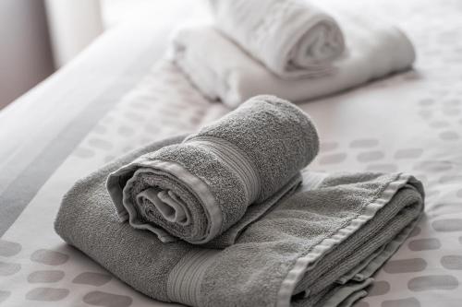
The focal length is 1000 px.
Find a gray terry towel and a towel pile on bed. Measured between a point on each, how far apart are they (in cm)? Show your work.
Gray terry towel: pixel (218, 173), depth ~ 99.2 cm
Towel pile on bed: pixel (241, 215), depth ~ 100.7 cm
Gap across the image ~ 4.8 cm
Depth gap = 100.7 - 99.2 = 1.5 cm
Straight-line distance = sqrt(gap across the image**2 + depth gap**2) = sqrt(4.8**2 + 1.5**2) = 5.0 cm
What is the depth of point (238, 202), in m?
0.992
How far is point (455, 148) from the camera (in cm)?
126.2
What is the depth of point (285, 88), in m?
1.489
